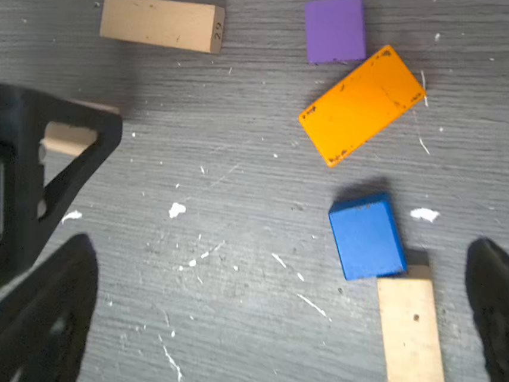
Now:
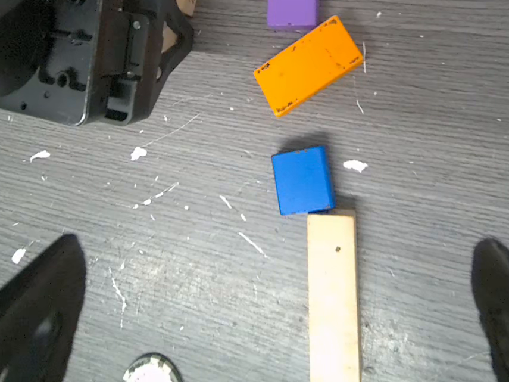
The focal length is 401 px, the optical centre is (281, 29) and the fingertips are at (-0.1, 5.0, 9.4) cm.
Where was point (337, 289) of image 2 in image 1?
[420, 360]
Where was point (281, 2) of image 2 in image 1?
[322, 35]
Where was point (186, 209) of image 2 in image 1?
[235, 269]
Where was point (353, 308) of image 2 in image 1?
[439, 379]
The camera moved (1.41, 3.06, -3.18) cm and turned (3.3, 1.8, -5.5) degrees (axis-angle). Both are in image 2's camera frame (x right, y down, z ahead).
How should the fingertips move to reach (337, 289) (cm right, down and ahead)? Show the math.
In image 1: (420, 360)
Lens distortion: small
Corrected for the turn = (420, 360) rotated by (-3.3, -1.8, 5.5) degrees = (378, 409)
Disparity in y = 409 - 289 = 120 px
Pixels from centre = 409 - 29 = 380 px
Depth = (focal length · move down - pixels from centre · move ahead) / disparity = (401 · 3.06 - 380 · (-3.18)) / 120 = (1227.06 - (-1208.4)) / 120 = 2435.46 / 120 = 20.3 cm
Right of the camera ≈ 2.9 cm
Down from the camera ≈ 12.3 cm
From the fingertips = (right, down, depth) - fingertips = (2.9, 12.3, 20.3) - (-0.1, 5.0, 9.4) = (3.0, 7.3, 10.9) cm
Between the fingers? no
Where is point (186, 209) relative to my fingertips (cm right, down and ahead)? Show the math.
In image 1: (235, 269)
Lens distortion: small
Corrected for the turn = (235, 269) rotated by (-3.3, -1.8, 5.5) degrees = (195, 296)
Disparity in y = 296 - 209 = 87 px
Pixels from centre = 296 - 29 = 267 px
Depth = (focal length · move down - pixels from centre · move ahead) / disparity = (401 · 3.06 - 267 · (-3.18)) / 87 = (1227.06 - (-849.06)) / 87 = 2076.12 / 87 = 23.9 cm
Right of the camera ≈ -5.6 cm
Down from the camera ≈ 10.0 cm
From the fingertips = (right, down, depth) - fingertips = (-5.6, 10.0, 23.9) - (-0.1, 5.0, 9.4) = (-5.5, 5.0, 14.5) cm
Between the fingers? no
